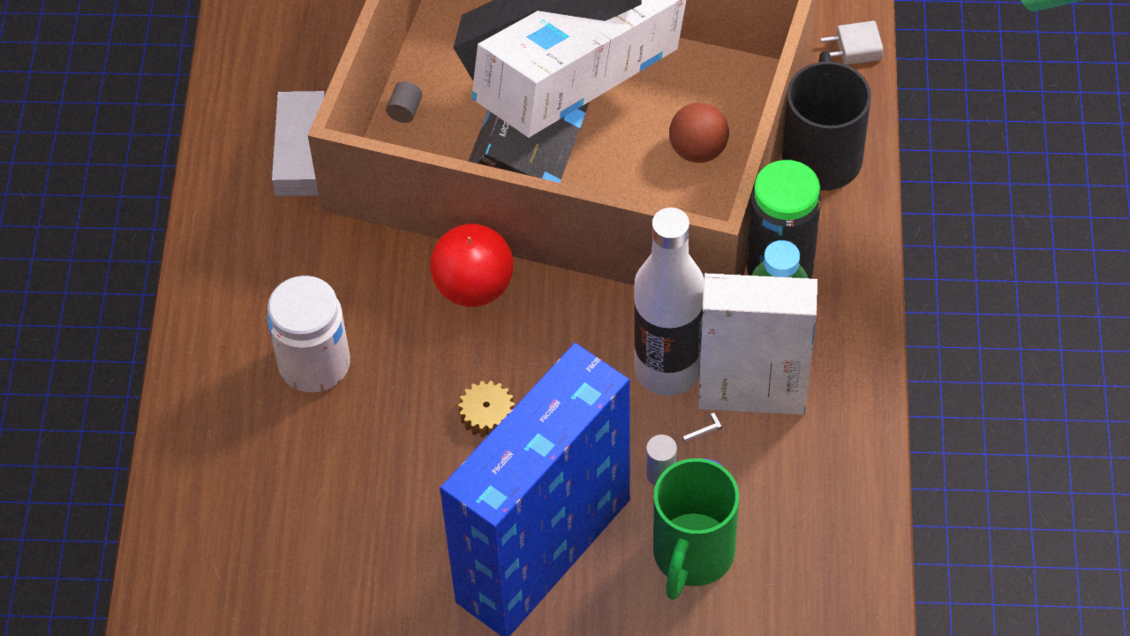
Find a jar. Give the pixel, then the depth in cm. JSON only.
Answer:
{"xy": [308, 334], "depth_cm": 219.2}

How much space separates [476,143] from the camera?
7.776 ft

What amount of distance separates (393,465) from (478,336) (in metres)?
0.151

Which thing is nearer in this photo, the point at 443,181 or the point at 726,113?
the point at 443,181

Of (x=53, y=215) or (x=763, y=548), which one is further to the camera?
(x=53, y=215)

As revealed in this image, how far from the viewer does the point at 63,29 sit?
3.474m

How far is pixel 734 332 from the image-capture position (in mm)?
2143

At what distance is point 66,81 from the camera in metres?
3.426

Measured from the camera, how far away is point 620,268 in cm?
231.2

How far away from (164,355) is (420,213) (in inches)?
10.53

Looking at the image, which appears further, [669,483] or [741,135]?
[741,135]

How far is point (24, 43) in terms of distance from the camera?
11.359 feet

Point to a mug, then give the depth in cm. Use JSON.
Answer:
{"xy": [827, 105], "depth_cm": 239.0}

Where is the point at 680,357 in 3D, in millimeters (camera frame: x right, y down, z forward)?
(101, 34, 2212)

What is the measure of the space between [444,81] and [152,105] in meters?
1.043

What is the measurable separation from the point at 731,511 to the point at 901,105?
1.341 metres

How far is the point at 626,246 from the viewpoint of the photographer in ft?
7.478

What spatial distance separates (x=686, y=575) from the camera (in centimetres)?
214.2

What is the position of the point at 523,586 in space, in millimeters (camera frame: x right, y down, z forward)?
(-34, 223, 2102)
